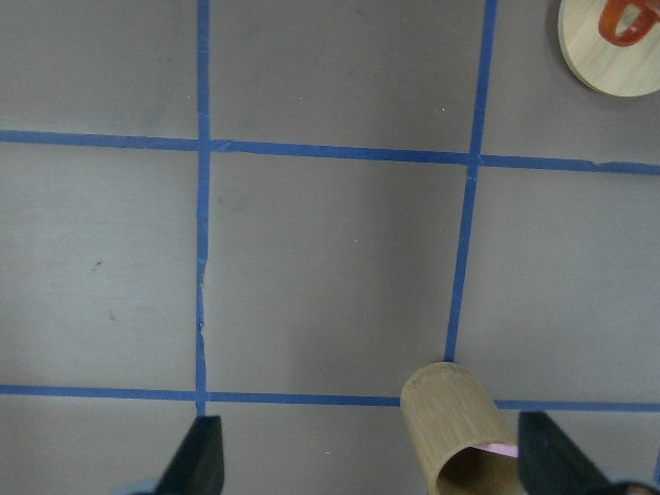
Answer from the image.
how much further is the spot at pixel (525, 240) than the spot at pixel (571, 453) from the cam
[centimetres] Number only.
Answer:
33.5
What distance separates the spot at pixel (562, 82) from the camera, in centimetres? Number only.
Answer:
42.2
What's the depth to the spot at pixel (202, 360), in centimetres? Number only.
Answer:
46.9
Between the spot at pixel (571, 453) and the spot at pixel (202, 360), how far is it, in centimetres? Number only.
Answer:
39.9
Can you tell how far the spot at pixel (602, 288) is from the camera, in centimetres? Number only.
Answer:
46.6
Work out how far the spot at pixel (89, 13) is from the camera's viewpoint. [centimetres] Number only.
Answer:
39.9
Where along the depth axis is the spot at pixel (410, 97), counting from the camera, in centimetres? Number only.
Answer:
42.1
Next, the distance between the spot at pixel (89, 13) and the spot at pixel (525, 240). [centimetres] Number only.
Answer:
42.5
